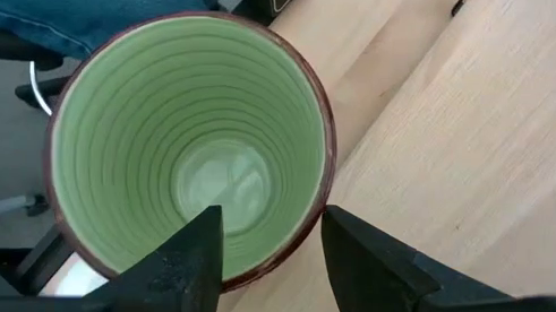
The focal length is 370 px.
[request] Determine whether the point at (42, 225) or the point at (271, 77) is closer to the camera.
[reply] the point at (271, 77)
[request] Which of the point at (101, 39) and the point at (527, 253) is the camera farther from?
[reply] the point at (101, 39)
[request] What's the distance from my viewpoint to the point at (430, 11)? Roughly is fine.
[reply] 23 centimetres
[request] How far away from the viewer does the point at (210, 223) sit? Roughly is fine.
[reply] 9 centimetres
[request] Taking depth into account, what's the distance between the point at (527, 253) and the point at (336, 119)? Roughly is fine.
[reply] 11 centimetres
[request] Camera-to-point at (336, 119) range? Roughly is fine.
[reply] 21 centimetres
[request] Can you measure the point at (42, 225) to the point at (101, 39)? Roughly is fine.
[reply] 76 centimetres
